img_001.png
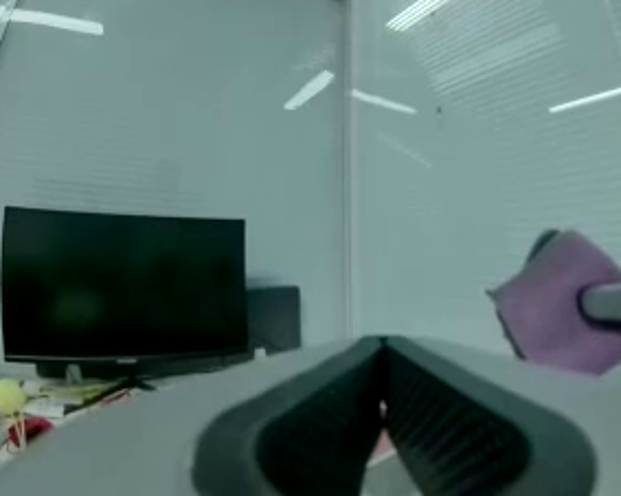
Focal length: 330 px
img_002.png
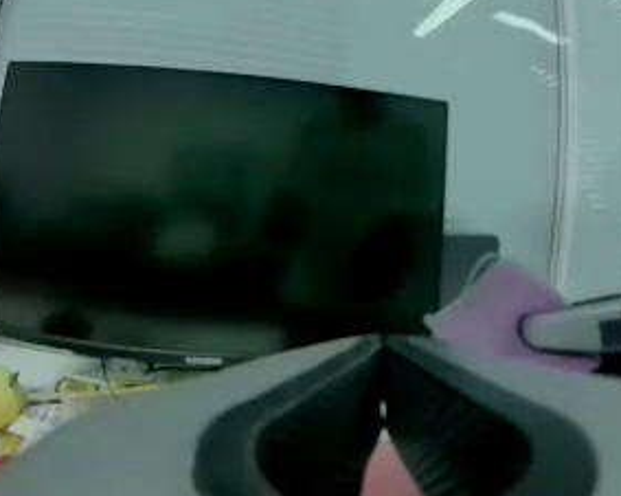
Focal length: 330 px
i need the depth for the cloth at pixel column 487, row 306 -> 23.9 cm
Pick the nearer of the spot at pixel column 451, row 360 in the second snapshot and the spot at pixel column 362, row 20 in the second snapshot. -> The spot at pixel column 451, row 360 in the second snapshot
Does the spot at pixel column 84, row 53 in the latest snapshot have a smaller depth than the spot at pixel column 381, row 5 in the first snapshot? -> Yes
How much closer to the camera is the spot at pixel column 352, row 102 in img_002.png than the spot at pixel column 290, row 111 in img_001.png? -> 84.3 cm
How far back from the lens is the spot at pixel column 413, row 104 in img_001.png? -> 101.4 cm
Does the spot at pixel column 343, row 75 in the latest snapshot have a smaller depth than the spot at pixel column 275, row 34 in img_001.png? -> Yes
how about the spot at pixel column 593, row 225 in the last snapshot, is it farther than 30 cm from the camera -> Yes
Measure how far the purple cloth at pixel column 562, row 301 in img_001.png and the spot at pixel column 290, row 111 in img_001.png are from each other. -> 122.5 cm
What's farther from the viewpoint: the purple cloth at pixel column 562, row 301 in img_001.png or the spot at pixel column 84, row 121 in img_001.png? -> The spot at pixel column 84, row 121 in img_001.png
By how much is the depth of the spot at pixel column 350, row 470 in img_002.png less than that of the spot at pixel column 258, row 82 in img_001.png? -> 107.9 cm
